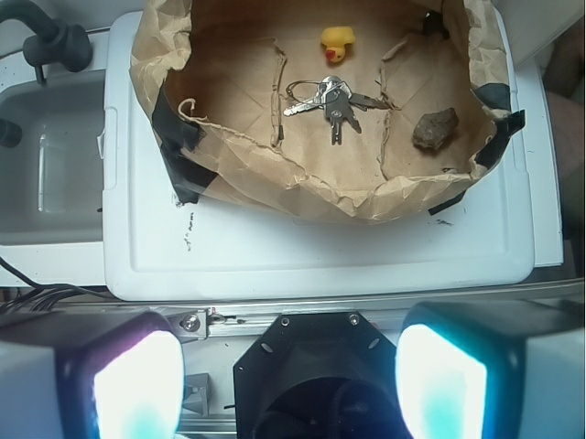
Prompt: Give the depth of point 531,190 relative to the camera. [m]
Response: 0.281 metres

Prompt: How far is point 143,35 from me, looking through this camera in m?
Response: 0.190 metres

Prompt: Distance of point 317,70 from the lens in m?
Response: 0.296 metres

